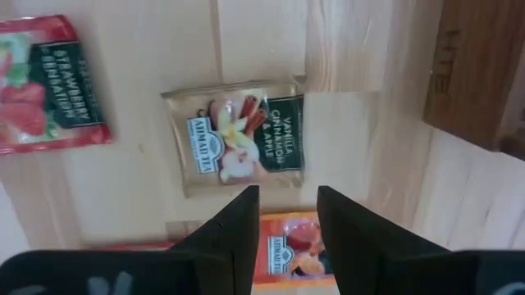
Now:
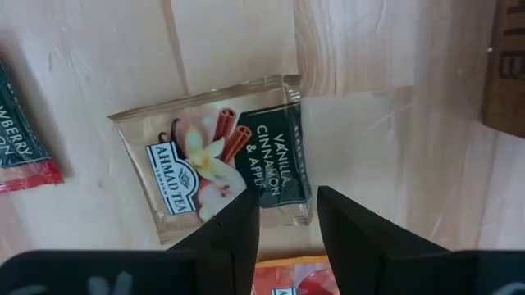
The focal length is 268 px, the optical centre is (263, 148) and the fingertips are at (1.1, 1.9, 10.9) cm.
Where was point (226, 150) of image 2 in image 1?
[248, 126]
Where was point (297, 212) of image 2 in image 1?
[293, 177]
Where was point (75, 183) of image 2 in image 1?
[118, 144]
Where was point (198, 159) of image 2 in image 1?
[226, 131]
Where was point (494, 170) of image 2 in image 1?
[430, 154]
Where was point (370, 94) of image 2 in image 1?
[352, 94]
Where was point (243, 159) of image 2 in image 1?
[259, 134]
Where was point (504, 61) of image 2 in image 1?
[438, 80]
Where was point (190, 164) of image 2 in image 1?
[219, 135]
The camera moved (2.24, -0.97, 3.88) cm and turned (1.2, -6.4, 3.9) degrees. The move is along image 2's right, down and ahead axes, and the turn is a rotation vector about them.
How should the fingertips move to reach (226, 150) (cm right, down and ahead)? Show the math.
In image 1: (248, 126)
Lens distortion: small
Corrected for the turn = (248, 126) rotated by (-1.2, 6.4, -3.9) degrees = (277, 132)
Shift in x = 277 − 226 = 51 px
Pixels from centre = 277 − 263 = 14 px
Depth = (focal length × move right − pixels from centre × move ahead) ÷ shift = (268 × 2.24 − 14 × 3.88) ÷ 51 = (600.32 − 54.32) ÷ 51 = 546 ÷ 51 = 10.7 cm
Right of the camera = (x − centre x) × depth ÷ focal length = (226 − 263) × 10.7 ÷ 268 = -1.5 cm
Down from the camera = (y − centre y) × depth ÷ focal length = (150 − 148) × 10.7 ÷ 268 = 0.1 cm
Offset = (right, down, depth) − fingertips = (-1.5, 0.1, 10.7) − (1.1, 1.9, 10.9) = (-2.6, -1.8, -0.2) cm
Would closing now pinch that exact spot? maybe
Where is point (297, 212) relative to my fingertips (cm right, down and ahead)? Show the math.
In image 1: (293, 177)
Lens distortion: small
Corrected for the turn = (293, 177) rotated by (-1.2, 6.4, -3.9) degrees = (326, 180)
Shift in y = 180 − 212 = -32 px
Pixels from centre = 180 − 148 = 32 px
Depth = (focal length × move down − pixels from centre × move ahead) ÷ shift = (268 × (-0.97) − 32 × 3.88) ÷ (-32) = (-259.96 − 124.16) ÷ (-32) = -384.12 ÷ (-32) = 12.0 cm
Right of the camera = (x − centre x) × depth ÷ focal length = (297 − 263) × 12.0 ÷ 268 = 1.5 cm
Down from the camera = (y − centre y) × depth ÷ focal length = (212 − 148) × 12.0 ÷ 268 = 2.9 cm
Offset = (right, down, depth) − fingertips = (1.5, 2.9, 12.0) − (1.1, 1.9, 10.9) = (0.4, 1.0, 1.1) cm
Would closing now pinch that exact spot? maybe
